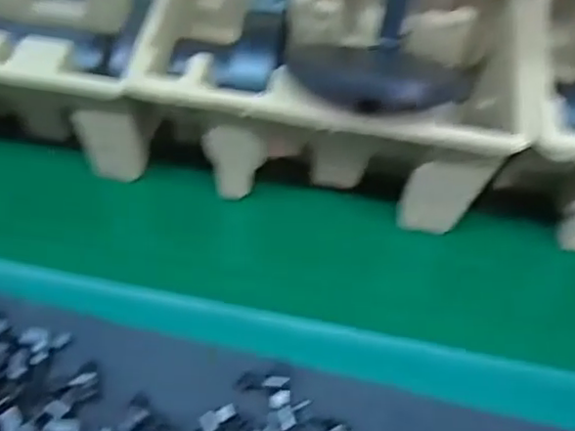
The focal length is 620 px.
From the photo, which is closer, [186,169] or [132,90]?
[132,90]

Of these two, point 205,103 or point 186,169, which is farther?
point 186,169

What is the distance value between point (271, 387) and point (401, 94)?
176mm

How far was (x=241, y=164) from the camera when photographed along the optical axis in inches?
16.50

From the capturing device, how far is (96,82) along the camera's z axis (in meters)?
0.351

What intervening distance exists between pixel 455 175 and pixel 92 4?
26.3cm

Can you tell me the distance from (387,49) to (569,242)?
0.557ft

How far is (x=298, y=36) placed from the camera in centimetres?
41.9

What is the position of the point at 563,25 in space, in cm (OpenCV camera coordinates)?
(16.8, -11.8, 42.3)

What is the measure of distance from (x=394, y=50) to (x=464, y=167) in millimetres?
91

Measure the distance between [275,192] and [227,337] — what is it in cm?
11.1

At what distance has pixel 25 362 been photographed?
34.2 centimetres

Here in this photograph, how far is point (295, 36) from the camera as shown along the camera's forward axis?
0.419 metres

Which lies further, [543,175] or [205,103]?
[543,175]

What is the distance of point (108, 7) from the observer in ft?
1.369

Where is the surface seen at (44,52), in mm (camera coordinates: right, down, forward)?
(-151, -101, 369)

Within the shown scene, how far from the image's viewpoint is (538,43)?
388 millimetres

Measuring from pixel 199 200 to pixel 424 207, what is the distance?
16.0 centimetres

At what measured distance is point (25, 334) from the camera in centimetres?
35.1

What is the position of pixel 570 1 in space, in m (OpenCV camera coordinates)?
(0.169, -0.130, 0.416)

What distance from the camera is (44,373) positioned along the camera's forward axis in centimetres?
34.6
